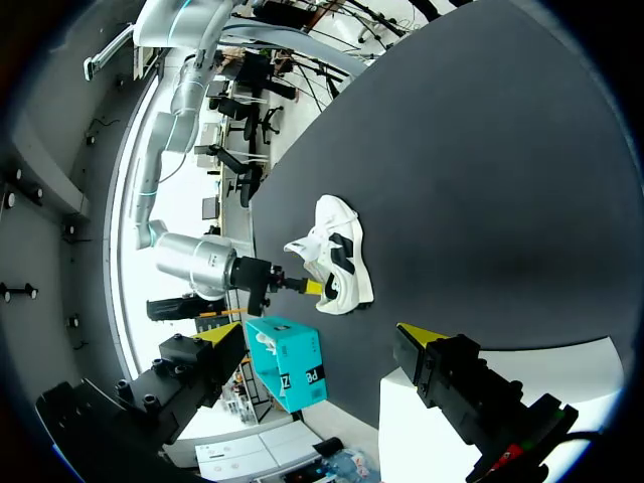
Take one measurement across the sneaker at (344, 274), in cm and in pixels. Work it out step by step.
Real size ~ 21.4 cm
Edge pixels: (315, 222), (361, 303)
Apparent size = sqrt((361 - 315)**2 + (303 - 222)**2) = 93 px
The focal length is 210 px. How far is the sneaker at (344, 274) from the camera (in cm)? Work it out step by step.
Distance = focal length * real size / apparent size = 210 * 21.4 / 93 = 48.3 cm
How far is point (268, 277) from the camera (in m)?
0.408
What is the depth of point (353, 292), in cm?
44.5
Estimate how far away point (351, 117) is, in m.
0.484
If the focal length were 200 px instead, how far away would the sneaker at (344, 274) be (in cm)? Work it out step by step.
Distance = focal length * real size / apparent size = 200 * 21.4 / 93 = 46.0 cm
